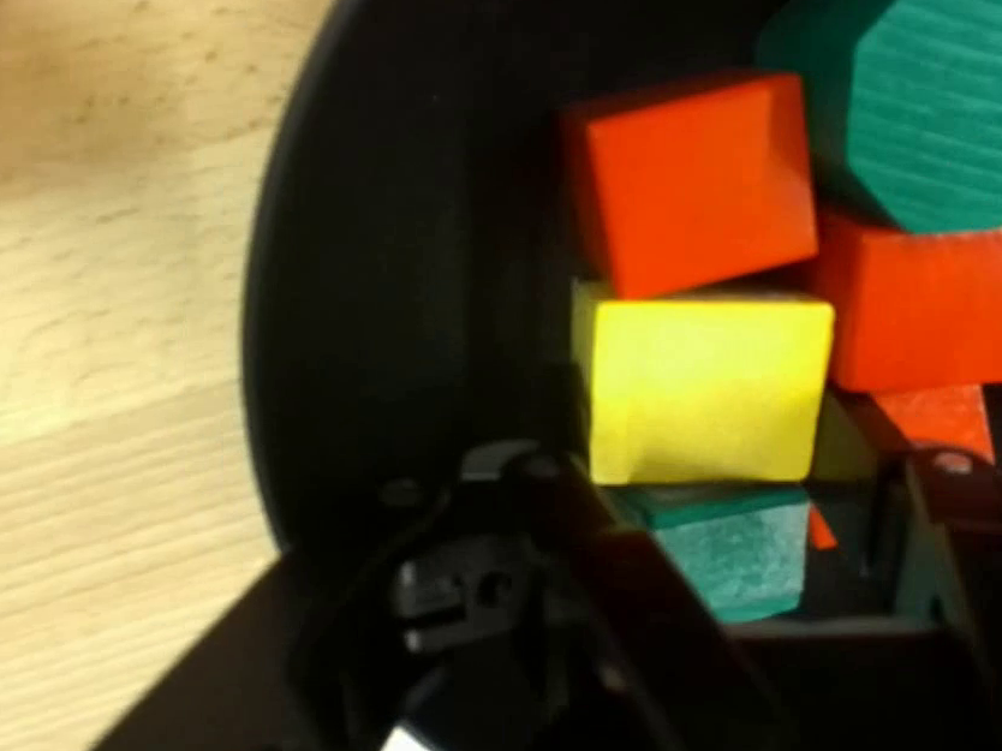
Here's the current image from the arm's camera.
I want to know how far the smaller green block at column 738, row 561 is from the camera. Use inches. Roughly is fine. Digits only.
6
What's the range from the camera to the yellow block at column 709, row 389? Use inches. Roughly is fine. Digits only.
5
Estimate the distance from the camera to the large green block at column 966, row 99. Use inches. Roughly is fine. Digits only.
5
Can the hand, opened 2.4 inches, get around the yellow block at column 709, row 389?
yes
